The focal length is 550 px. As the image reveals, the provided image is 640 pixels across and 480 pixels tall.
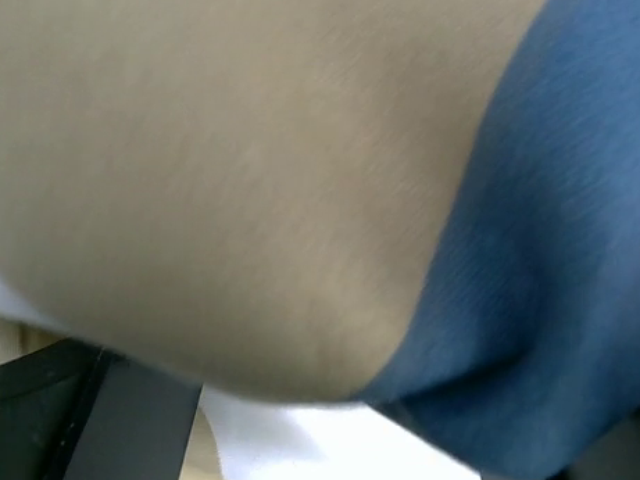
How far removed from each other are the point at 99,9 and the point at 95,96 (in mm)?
12

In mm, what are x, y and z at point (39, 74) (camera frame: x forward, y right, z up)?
(73, -37, 22)

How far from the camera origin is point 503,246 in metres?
0.074

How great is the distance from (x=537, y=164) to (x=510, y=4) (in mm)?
22

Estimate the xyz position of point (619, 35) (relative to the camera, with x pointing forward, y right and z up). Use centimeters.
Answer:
(7.0, 4.0, 2.8)

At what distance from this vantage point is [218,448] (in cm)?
16.5

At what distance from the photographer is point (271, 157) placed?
0.230ft

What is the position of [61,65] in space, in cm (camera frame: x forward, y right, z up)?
(7.2, -3.4, 2.3)

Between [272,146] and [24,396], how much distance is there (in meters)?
0.045

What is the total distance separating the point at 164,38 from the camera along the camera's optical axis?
7.1 cm

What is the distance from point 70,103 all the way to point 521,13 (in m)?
0.060

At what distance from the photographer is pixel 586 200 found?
0.225ft

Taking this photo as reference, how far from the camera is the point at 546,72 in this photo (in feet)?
0.226

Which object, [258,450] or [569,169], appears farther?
[258,450]

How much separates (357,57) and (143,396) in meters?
0.075

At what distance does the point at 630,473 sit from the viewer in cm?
5.4

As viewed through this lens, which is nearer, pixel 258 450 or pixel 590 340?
pixel 590 340

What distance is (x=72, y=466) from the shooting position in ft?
0.265

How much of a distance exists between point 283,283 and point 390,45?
0.113 ft

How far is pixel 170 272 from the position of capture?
7.3 cm
